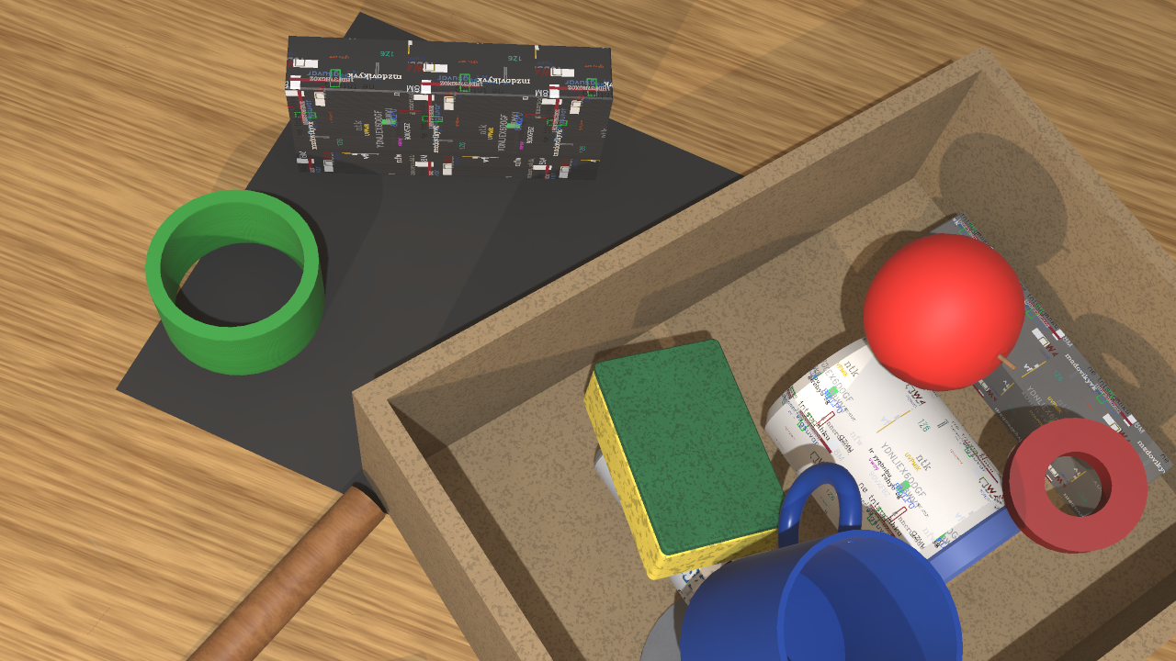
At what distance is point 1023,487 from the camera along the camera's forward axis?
66.9 cm

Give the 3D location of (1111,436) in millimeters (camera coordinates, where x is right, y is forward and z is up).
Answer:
(258, 670, -52)

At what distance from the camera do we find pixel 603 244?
32.16 inches

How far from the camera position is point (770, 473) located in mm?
661

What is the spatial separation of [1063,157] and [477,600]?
39.2 cm

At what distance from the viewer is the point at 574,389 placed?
77.3 cm

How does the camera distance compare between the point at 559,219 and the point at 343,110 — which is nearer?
the point at 343,110

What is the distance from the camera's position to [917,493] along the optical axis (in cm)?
68.0

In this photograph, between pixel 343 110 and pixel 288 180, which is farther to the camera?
pixel 288 180

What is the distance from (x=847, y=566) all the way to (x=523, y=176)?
0.327 m

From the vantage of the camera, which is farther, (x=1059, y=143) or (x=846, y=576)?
(x=1059, y=143)

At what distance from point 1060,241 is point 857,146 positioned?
13.3 centimetres

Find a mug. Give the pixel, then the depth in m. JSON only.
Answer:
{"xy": [830, 597], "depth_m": 0.659}

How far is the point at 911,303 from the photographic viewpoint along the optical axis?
65.3 centimetres

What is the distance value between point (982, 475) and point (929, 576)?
0.404 ft

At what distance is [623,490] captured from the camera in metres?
0.671

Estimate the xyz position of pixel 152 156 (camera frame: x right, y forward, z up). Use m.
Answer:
(-0.259, 0.810, 0.104)

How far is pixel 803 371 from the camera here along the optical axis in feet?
2.602
